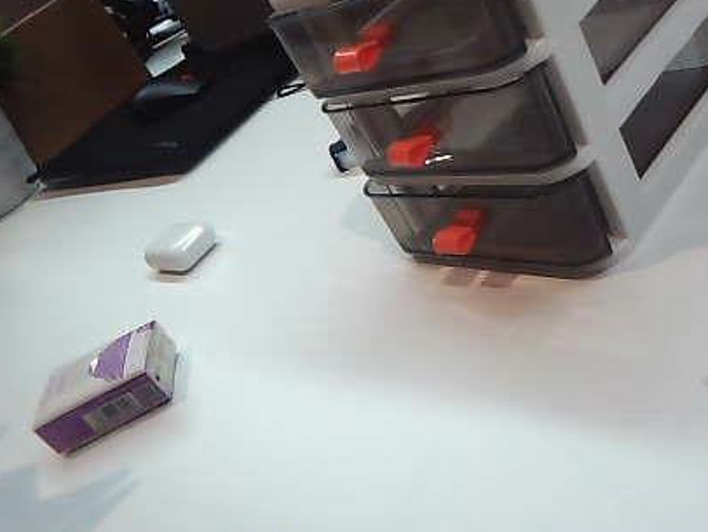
Work out how far pixel [536, 110] is from the camera's viewpoint.
1: 315 mm
2: 108 mm
3: 184 mm
1
I want to know how far pixel [414, 208] is from pixel [459, 309].
1: 116 mm
2: 237 mm
3: 57 mm
4: 28 mm
3
Could you check which is nearer to the camera, pixel [190, 72] or pixel [459, 309]?
1: pixel [459, 309]
2: pixel [190, 72]
1
Along the viewing direction, how far away is pixel [414, 208]?
1: 600 mm
2: 402 mm
2
What's the depth to pixel [616, 95]?
1: 598 mm
2: 1052 mm
3: 340 mm
4: 1850 mm
3
Find the distance between pixel [630, 72] and the camera.
1: 1159 mm
2: 519 mm
3: 776 mm
4: 347 mm
4
How far is pixel [461, 0] from where the picture was taken?
1: 298 mm
2: 200 mm
3: 444 mm
1
